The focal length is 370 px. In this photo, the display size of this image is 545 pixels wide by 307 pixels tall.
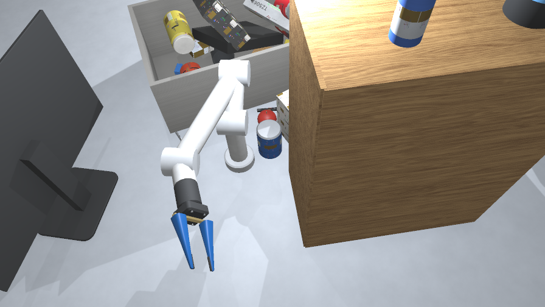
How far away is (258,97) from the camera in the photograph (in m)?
1.236

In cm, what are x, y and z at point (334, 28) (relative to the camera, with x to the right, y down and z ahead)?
(9.2, -18.6, 55.4)

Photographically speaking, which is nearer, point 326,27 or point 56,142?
point 326,27

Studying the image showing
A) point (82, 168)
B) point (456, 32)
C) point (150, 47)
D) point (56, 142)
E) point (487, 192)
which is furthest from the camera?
point (150, 47)

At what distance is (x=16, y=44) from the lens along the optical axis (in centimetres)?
79.8

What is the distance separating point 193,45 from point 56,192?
614 mm

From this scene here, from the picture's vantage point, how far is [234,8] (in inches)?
54.63

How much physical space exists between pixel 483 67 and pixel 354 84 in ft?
0.586

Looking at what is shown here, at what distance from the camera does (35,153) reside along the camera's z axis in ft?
2.796

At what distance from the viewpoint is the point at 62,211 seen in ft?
3.487

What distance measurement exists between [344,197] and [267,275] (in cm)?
33.3

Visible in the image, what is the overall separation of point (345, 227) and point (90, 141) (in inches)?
33.70

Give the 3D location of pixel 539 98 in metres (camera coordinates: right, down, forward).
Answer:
(0.412, -0.085, 0.573)

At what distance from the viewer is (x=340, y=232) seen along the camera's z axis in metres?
0.935

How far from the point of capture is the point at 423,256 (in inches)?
38.06

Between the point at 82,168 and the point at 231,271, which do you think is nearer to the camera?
the point at 231,271

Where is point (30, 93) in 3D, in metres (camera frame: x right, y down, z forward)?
(-0.556, -0.137, 0.851)

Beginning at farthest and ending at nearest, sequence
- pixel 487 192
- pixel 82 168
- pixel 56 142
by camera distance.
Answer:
pixel 82 168 > pixel 56 142 > pixel 487 192

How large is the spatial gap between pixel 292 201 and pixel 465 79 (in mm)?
640

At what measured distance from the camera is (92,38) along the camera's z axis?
1.496 meters

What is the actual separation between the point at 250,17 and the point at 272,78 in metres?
0.394

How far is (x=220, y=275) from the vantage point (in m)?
0.957
